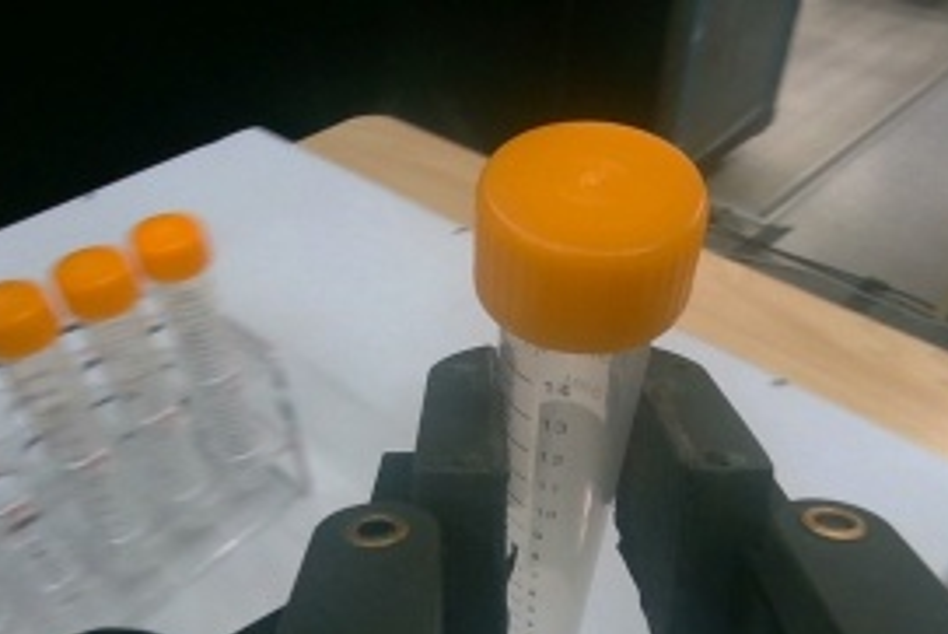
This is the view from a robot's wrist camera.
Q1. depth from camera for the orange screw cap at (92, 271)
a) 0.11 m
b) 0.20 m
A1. b

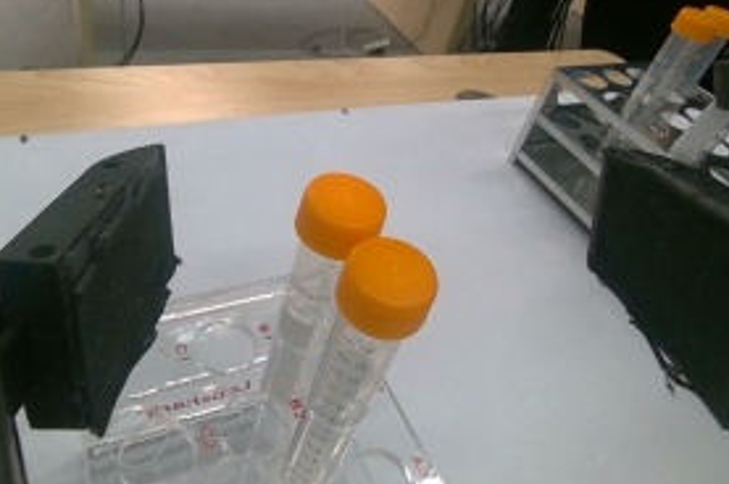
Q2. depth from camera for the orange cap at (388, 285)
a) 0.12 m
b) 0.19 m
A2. a

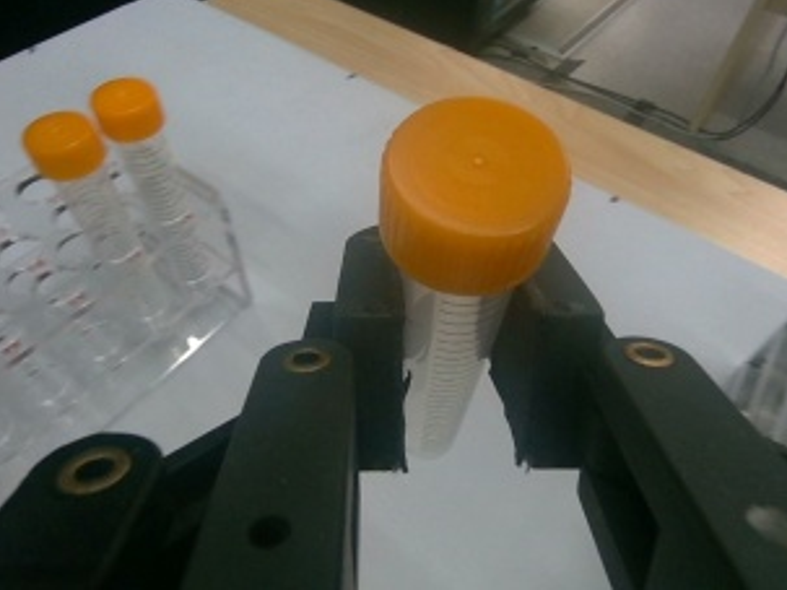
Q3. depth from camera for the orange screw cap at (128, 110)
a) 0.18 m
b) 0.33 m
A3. a

